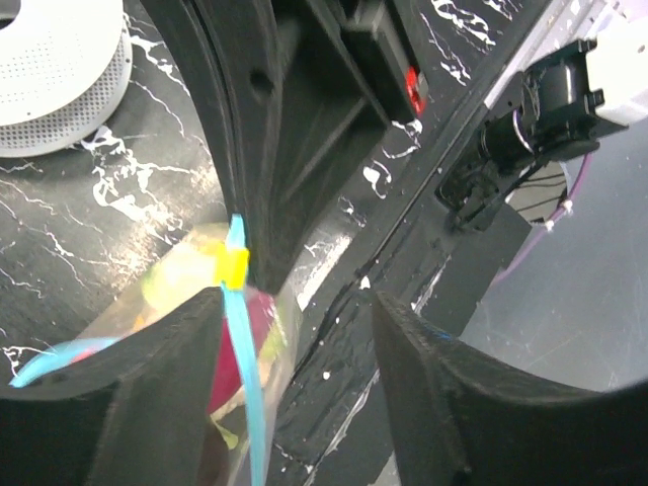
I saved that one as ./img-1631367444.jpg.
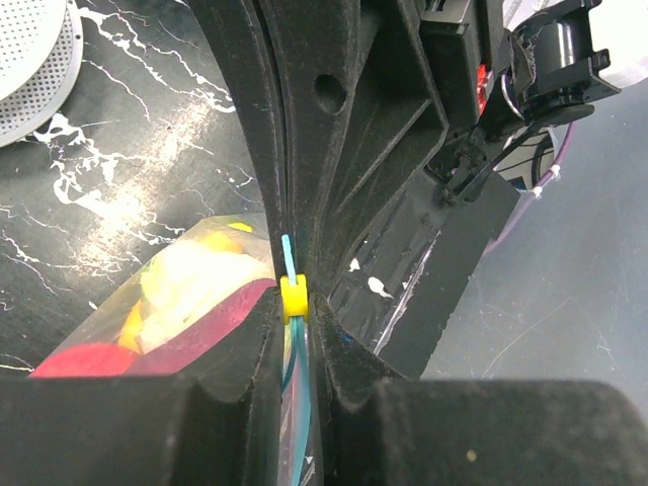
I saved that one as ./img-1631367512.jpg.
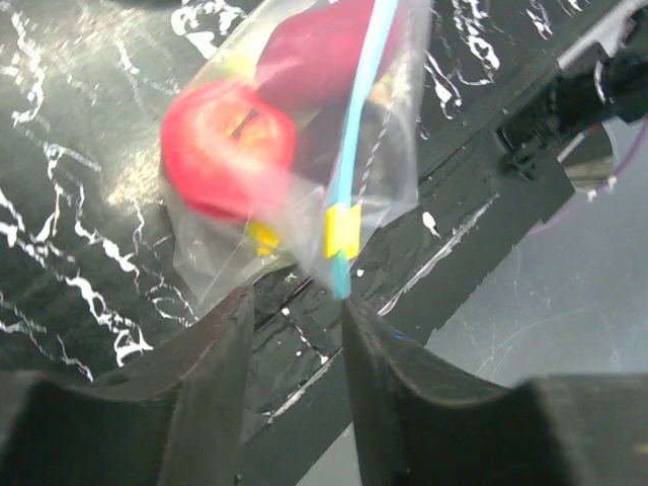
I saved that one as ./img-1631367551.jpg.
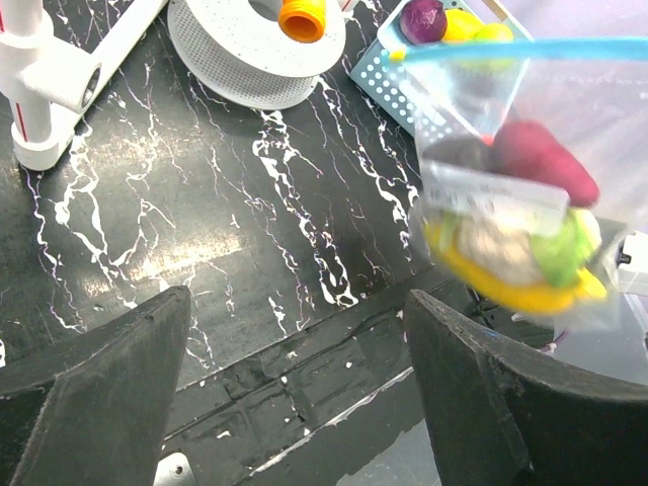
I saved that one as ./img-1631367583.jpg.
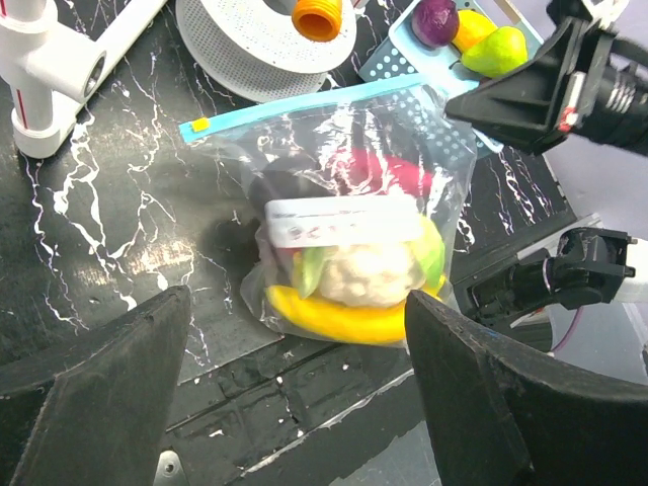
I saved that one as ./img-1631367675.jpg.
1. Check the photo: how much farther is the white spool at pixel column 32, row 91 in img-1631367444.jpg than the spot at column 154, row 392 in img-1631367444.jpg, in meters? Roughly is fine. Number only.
0.23
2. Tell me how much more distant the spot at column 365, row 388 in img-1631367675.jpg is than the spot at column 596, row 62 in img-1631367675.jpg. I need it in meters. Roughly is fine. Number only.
0.12
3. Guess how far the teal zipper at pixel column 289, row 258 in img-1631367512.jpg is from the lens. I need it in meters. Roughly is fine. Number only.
0.13
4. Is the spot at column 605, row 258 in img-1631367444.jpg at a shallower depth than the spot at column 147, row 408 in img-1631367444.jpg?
No
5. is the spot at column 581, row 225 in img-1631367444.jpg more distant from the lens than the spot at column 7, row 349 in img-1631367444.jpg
Yes
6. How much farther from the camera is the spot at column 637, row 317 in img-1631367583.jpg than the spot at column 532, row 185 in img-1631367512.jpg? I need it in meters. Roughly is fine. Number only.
0.29
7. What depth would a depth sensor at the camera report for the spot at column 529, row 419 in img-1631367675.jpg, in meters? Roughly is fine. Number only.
0.07
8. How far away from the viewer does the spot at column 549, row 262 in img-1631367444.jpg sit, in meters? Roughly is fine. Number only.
0.50
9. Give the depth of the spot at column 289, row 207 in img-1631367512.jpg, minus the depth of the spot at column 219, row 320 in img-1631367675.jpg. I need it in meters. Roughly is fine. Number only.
-0.28
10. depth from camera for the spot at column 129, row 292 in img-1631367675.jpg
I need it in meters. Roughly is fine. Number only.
0.38
